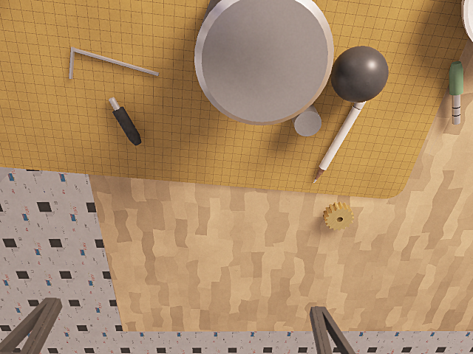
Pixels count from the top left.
> how much do we translate the arm in the plane at right angles to the fingers to target the ball
No need to be exact.
105 mm to the right and 25 mm up
> Tell me how far the end effector's fingertips are from the pen. No need to be exact.
about 249 mm
> How much should the hand move in the plane normal to the approach direction to point right at the hex key? No need to be exact.
89 mm to the left and 27 mm up
> How much should the hand move up or down, in its own frame, to line up with the can at pixel (263, 58)? No need to be exact.
52 mm up
> Could you tell me the side and height adjustment to line the gripper up with the plug at pixel (456, 89)? No need to be exact.
199 mm to the right and 3 mm up
> How far left or right should I steer the arm to line up with the cylinder at pixel (307, 122)? No need to be exact.
76 mm to the right
> The plug at pixel (125, 122), left of the hand or right of it?
left
> does the gripper need to shift right to line up with the can at pixel (263, 58)
(Y/N)
Y
